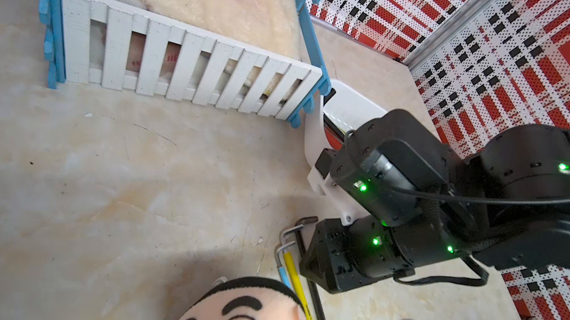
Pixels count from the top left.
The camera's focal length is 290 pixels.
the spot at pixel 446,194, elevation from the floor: 0.223 meters
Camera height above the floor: 0.307 meters
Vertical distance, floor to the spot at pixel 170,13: 0.105 meters
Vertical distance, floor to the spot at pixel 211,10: 0.105 meters
